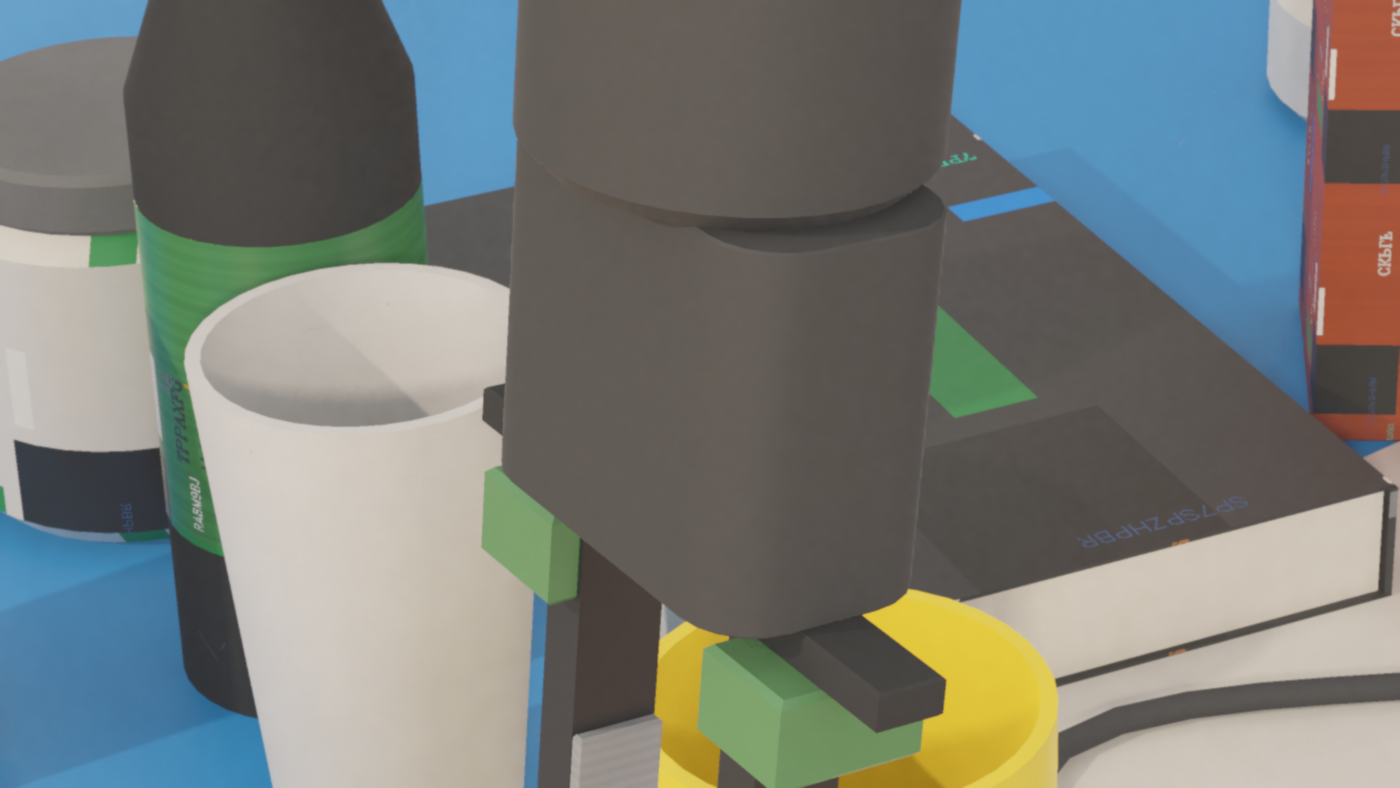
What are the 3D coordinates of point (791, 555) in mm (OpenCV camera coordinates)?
(12, 21, 529)

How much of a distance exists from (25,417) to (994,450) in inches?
8.69

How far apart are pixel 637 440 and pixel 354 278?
0.972ft

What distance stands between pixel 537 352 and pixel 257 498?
0.779 ft

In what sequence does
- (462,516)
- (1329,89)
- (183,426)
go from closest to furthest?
(462,516) < (183,426) < (1329,89)

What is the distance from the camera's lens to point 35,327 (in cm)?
92.6

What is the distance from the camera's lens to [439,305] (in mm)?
825

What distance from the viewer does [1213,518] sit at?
896mm

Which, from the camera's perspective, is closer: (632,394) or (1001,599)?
(632,394)

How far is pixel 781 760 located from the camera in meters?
0.54

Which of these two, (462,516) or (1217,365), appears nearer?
(462,516)

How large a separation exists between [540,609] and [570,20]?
427 mm

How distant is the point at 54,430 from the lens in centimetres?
93.8

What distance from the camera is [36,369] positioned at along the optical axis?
932 mm

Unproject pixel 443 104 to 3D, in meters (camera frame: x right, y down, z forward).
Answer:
(-0.073, -0.082, 1.164)

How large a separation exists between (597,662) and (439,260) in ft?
1.43

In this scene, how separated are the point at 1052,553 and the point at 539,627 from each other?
0.388ft

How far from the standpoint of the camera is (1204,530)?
89.1 centimetres

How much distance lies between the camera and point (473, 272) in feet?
3.31

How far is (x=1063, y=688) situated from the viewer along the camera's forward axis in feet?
2.92

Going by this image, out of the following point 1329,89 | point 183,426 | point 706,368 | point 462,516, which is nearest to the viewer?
point 706,368

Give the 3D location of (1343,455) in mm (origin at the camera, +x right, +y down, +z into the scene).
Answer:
(143, 14, 918)
